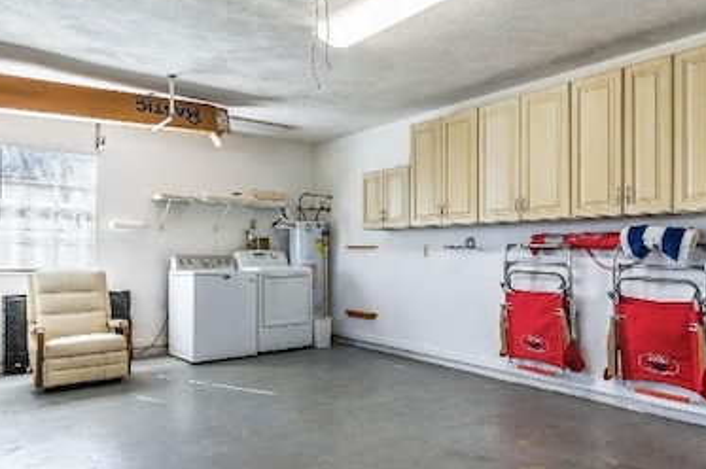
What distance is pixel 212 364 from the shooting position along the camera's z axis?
5.71 metres

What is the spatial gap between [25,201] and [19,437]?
2.97m

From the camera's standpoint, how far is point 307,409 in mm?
3973

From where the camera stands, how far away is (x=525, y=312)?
4.48 m

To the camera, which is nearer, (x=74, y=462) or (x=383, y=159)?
(x=74, y=462)

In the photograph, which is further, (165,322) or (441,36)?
(165,322)

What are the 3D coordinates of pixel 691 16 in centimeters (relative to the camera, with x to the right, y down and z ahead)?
(220, -141, 331)

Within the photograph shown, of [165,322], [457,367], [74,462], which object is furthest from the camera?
[165,322]

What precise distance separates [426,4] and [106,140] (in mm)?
4363

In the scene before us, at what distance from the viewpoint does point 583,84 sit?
3989 millimetres

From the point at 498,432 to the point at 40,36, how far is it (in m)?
4.24

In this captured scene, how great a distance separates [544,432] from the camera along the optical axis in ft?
11.0

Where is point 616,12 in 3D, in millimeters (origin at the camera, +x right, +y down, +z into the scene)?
(1681, -1402, 3281)

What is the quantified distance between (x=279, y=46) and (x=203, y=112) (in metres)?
1.68

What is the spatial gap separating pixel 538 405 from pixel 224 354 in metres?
3.48

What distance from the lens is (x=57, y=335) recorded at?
4969 millimetres

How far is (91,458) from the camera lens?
3.07 m

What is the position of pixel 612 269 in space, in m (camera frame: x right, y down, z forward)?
(2.09, 0.29, 4.00)

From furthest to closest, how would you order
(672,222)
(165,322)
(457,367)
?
(165,322) → (457,367) → (672,222)

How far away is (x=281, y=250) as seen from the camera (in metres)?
7.21

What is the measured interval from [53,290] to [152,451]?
2655mm

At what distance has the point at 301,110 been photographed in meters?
5.81

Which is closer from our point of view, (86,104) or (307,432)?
(307,432)
